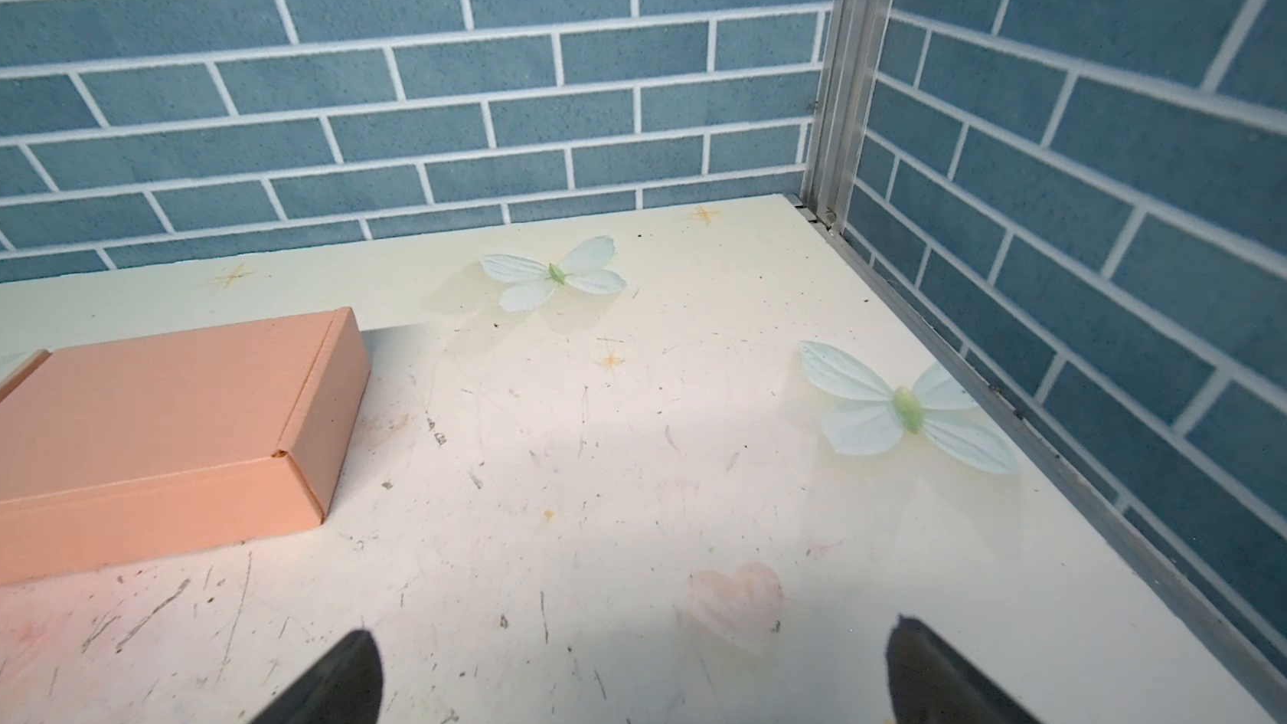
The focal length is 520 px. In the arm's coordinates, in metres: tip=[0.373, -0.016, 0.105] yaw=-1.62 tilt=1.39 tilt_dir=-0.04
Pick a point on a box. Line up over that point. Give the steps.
Box: pixel (171, 443)
Going straight down, the gripper lands: below the image
Error right in the image ~ -0.191 m
Error up in the image ~ 0.109 m
Image right, in the arm's axes = (cos(yaw), sin(yaw)) = (cos(-1.62), sin(-1.62)) = (-0.049, -0.999)
Image up, in the arm's axes = (-sin(yaw), cos(yaw)) = (0.999, -0.049)
Move = error right * image right + error up * image up = -0.191 * (-0.049, -0.999) + 0.109 * (0.999, -0.049) = (0.118, 0.185) m
New position = tip + move = (0.373, -0.016) + (0.118, 0.185) = (0.491, 0.169) m
Length of the move = sqrt(0.118**2 + 0.185**2) = 0.219 m
Lined up before moving (within 0.02 m)? 0.219 >= 0.02, so no
